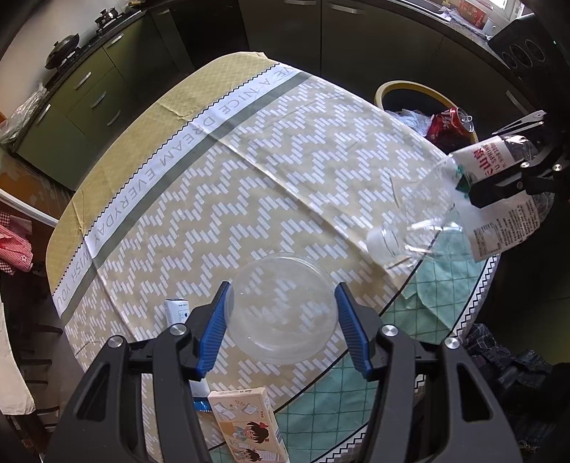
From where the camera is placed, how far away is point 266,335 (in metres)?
0.10

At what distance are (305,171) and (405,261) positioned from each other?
14.5cm

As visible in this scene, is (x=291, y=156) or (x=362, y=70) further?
(x=362, y=70)

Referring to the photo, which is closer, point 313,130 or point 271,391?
point 271,391

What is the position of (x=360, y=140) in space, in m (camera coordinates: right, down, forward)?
(0.094, -0.112, 0.249)

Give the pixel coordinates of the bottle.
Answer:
(501, 226)

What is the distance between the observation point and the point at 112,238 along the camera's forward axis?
24.0 cm

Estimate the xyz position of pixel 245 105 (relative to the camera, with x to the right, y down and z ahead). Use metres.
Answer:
(-0.057, -0.182, 0.281)

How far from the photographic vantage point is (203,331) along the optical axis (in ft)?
0.24

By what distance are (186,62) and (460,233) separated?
1830 mm

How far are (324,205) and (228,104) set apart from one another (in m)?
0.21

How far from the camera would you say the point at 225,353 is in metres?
0.19

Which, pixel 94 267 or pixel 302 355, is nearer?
pixel 302 355

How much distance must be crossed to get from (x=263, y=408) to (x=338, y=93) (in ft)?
1.31

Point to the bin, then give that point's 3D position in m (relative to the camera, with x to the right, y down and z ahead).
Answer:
(405,86), at (0.256, -0.308, 0.347)

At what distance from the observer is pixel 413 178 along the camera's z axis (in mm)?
230

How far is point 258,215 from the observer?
230mm

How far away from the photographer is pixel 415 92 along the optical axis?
13.89 inches

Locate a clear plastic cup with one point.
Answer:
[282, 307]

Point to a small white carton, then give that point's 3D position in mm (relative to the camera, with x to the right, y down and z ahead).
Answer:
[177,310], at (-102, 75, 184)

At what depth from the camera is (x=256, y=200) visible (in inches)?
9.27

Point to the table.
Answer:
[199,198]
